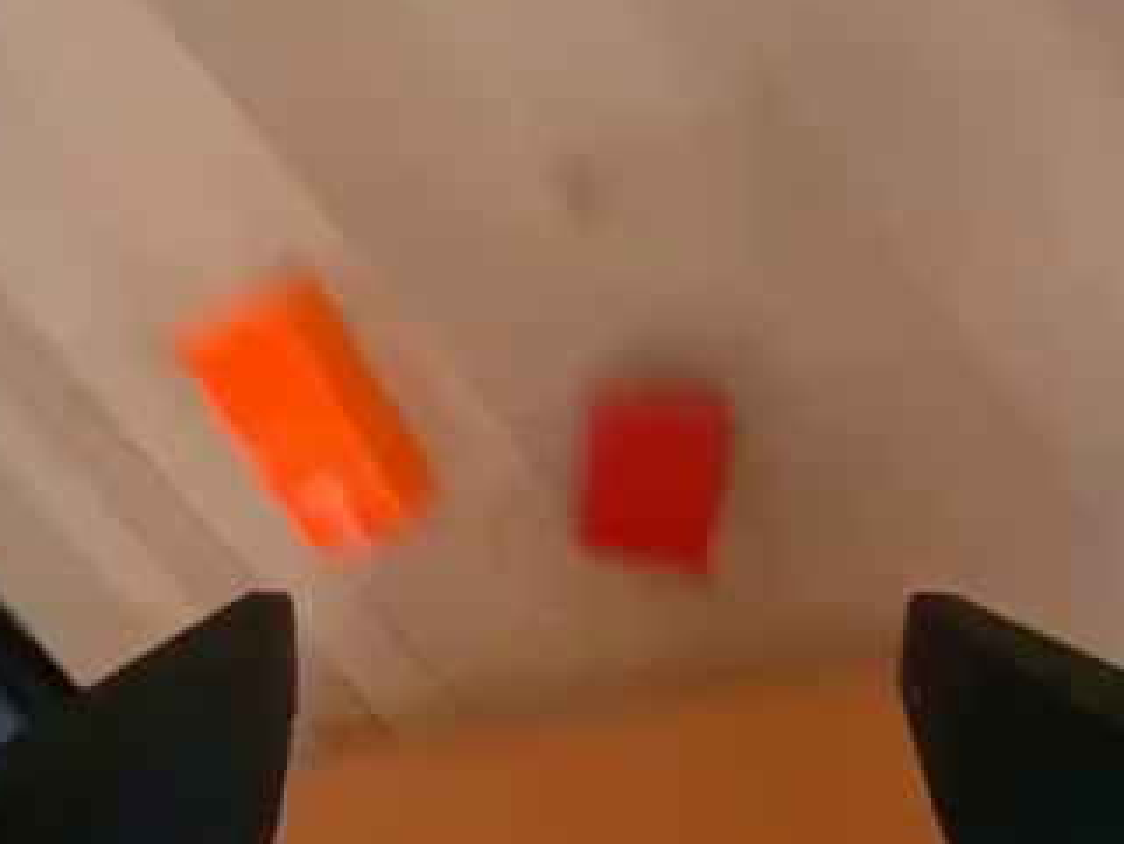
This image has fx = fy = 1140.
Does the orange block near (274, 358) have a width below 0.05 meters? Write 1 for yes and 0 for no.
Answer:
1
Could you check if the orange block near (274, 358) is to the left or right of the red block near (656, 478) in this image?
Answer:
left
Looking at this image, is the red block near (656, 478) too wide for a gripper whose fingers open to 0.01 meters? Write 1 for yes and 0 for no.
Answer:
1
